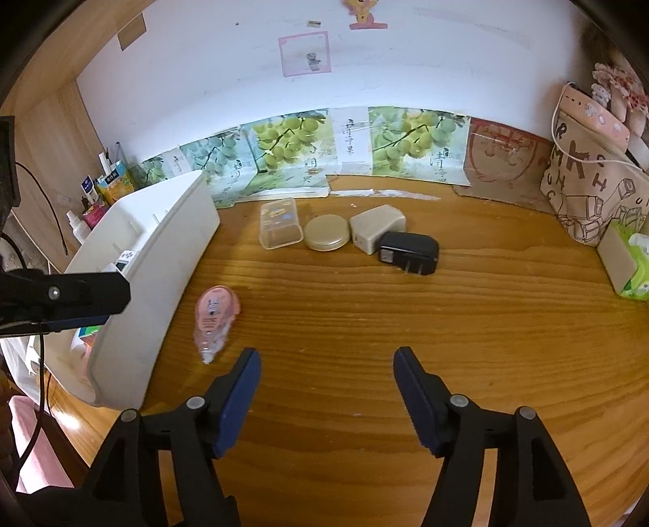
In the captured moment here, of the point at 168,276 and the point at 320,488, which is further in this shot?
the point at 168,276

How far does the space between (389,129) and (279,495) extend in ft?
1.506

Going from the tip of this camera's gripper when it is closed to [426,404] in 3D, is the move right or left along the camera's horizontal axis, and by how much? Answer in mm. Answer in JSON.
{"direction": "right", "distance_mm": 32}

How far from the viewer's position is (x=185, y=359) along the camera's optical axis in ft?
0.710

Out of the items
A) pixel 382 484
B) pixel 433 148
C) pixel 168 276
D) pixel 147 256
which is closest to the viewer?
pixel 382 484

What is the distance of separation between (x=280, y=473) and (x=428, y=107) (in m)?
0.462

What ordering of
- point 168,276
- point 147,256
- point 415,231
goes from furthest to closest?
1. point 415,231
2. point 168,276
3. point 147,256

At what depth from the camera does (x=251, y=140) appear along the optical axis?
37.0 centimetres

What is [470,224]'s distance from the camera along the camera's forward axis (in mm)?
272

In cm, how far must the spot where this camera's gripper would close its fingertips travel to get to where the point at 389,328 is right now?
9.6

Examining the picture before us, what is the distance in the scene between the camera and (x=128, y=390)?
16.9cm

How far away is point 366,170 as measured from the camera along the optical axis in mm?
368

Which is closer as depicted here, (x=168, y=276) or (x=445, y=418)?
(x=445, y=418)

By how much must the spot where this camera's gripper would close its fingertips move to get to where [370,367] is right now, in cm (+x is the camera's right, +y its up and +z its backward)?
(3.2, -2.9, -6.4)

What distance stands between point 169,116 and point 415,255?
50.0 centimetres

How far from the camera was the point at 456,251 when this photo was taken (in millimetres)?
250

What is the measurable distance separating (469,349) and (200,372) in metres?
0.246

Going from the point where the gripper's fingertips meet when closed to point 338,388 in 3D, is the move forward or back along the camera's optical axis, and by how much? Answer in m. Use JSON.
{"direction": "forward", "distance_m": 0.057}

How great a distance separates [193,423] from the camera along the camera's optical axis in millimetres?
63

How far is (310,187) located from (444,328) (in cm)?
27.3

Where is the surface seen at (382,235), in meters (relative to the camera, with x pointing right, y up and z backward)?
(0.055, 0.053, -0.249)

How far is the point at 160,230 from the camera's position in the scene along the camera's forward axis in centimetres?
21.6

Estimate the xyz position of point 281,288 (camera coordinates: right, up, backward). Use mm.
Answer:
(-48, -2, -253)

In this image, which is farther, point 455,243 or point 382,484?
point 455,243

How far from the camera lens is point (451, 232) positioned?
0.268 m

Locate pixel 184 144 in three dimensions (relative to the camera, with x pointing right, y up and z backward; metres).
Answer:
(-0.285, 0.283, -0.377)

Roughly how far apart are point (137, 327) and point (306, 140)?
14.28 inches
